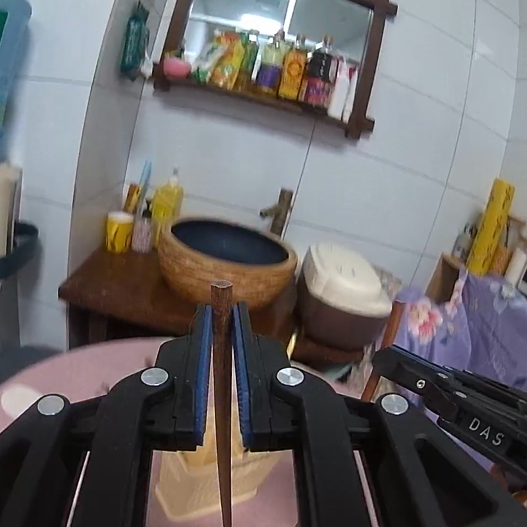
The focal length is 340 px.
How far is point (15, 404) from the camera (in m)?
0.386
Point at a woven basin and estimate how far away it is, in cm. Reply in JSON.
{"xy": [220, 248], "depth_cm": 106.1}
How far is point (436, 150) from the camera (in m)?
1.061
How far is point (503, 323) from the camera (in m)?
0.738
